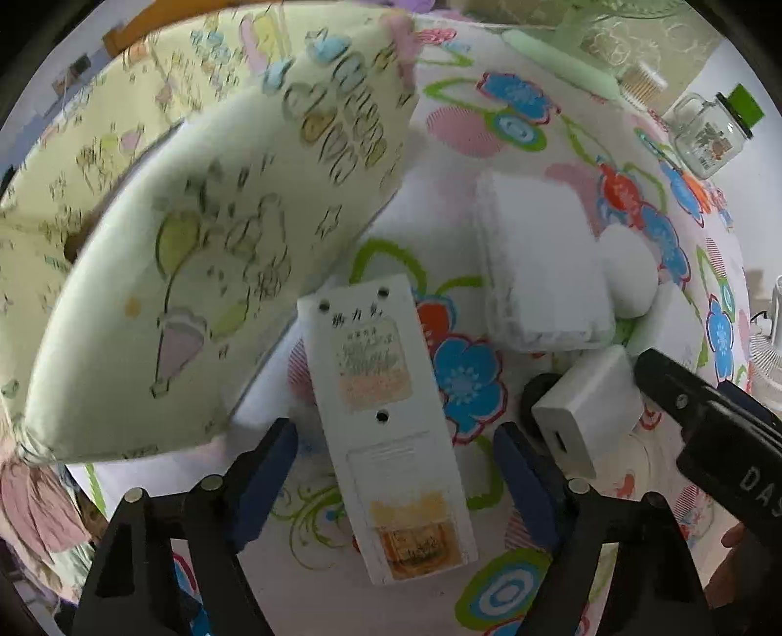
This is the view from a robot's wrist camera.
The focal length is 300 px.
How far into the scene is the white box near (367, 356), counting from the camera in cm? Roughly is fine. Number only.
11
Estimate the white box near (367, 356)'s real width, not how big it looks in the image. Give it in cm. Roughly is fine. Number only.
4
